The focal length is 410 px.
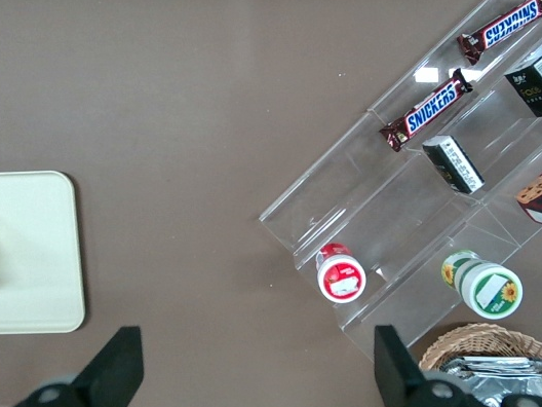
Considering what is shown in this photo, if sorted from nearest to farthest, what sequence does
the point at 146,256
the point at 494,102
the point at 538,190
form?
the point at 538,190 < the point at 494,102 < the point at 146,256

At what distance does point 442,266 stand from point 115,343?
0.41m

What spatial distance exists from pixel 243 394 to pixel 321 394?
125mm

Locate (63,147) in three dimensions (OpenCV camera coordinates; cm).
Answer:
(-31.4, -8.5, 63.0)

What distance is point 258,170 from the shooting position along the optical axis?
61.9 centimetres

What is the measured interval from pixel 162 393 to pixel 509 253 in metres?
0.56

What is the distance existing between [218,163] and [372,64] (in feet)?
0.90

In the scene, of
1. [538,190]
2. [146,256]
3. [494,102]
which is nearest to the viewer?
[538,190]

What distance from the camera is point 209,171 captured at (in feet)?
2.04

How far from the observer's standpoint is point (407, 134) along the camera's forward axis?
0.52m

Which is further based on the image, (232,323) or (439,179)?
(232,323)

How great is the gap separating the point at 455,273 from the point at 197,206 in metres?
0.38

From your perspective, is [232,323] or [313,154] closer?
[313,154]

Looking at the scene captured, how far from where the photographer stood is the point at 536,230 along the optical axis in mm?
494

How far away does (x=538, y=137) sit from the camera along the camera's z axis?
57.2cm

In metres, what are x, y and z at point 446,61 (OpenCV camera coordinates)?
(0.254, -0.207, 0.577)

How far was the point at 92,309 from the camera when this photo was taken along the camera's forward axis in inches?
26.17

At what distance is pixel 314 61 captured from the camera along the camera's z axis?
0.59m

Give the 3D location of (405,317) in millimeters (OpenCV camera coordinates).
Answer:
(183, 154, 552)

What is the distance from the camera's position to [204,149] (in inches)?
24.31

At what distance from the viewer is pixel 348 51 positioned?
1.933ft

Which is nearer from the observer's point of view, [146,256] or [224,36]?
[224,36]

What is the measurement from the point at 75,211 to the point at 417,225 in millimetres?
522
